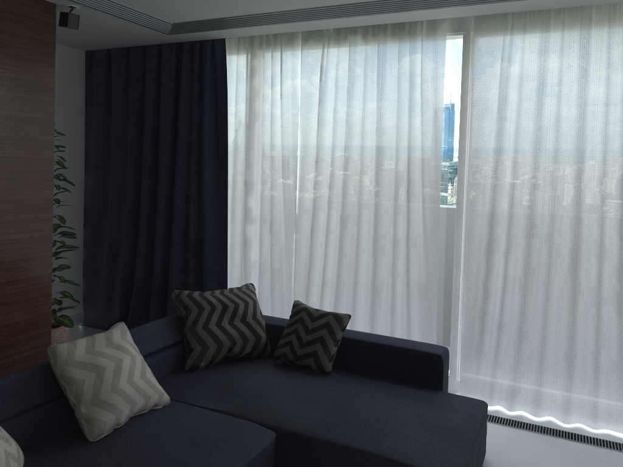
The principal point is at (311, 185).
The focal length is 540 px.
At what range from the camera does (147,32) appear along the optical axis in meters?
4.20

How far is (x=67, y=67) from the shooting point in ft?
15.8

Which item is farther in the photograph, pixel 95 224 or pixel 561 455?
pixel 95 224

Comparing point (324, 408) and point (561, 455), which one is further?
point (561, 455)

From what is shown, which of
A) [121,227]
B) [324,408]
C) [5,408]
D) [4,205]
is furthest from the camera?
[121,227]

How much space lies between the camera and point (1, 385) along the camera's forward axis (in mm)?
2250

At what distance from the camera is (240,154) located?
174 inches

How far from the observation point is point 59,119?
4.78 m

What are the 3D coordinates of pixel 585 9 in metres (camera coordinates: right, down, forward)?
(1.65, -1.06, 3.24)

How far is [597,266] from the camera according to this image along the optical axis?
127 inches

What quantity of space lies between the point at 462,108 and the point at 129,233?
3.04m

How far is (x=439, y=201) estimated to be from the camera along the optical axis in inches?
145

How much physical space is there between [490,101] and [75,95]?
3625 mm

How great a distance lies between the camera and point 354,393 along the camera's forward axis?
9.48 feet

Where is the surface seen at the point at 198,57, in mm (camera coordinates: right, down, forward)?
(-942, -1064, 4459)

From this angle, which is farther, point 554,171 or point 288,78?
point 288,78

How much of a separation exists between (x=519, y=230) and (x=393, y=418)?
1.51 metres

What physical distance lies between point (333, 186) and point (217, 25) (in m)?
1.45

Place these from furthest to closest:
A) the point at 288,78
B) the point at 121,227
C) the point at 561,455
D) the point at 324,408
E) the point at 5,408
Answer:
1. the point at 121,227
2. the point at 288,78
3. the point at 561,455
4. the point at 324,408
5. the point at 5,408

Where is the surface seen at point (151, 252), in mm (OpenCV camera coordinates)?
(-1414, 589, 4759)

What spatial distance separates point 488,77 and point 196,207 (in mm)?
2514

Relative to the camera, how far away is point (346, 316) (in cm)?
331

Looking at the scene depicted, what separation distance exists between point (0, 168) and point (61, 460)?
1789mm
